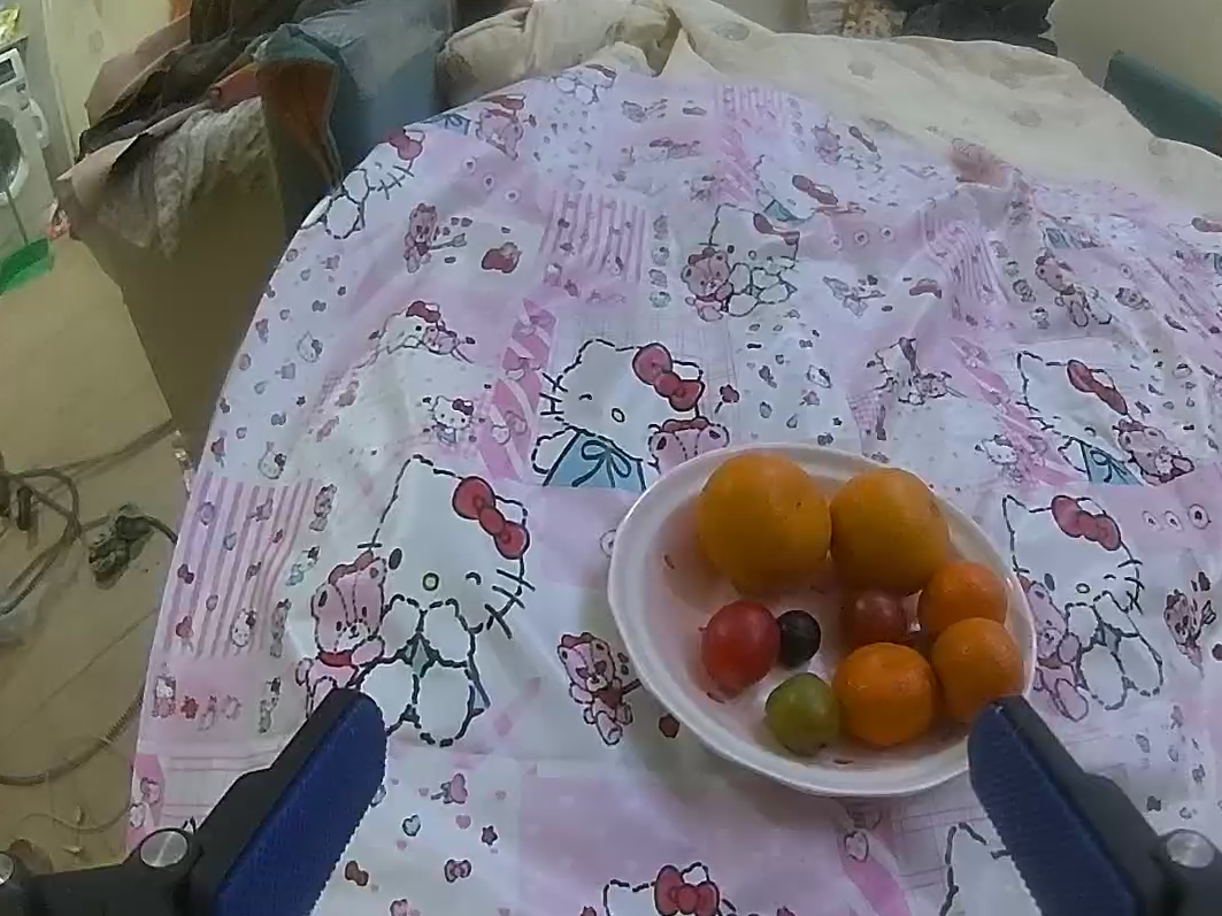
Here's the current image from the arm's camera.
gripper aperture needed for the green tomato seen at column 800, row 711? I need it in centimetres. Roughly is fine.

3 centimetres

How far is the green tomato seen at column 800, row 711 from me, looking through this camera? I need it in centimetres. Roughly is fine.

26 centimetres

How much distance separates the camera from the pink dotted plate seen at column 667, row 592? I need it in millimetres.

316 millimetres

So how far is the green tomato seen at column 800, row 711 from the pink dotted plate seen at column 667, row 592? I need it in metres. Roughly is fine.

0.09 metres

